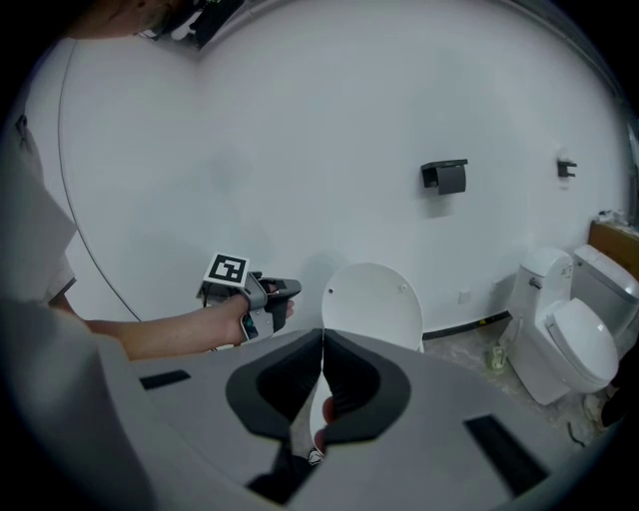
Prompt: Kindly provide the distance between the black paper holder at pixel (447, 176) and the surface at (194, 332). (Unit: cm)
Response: 82.5 centimeters

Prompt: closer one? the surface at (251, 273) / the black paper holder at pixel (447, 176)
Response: the surface at (251, 273)

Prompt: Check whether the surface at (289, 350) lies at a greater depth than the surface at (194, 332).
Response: no

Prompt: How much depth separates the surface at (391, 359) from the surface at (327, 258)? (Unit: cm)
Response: 74.1 centimeters

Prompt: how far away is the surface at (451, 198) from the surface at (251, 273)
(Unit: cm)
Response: 82.8 centimeters

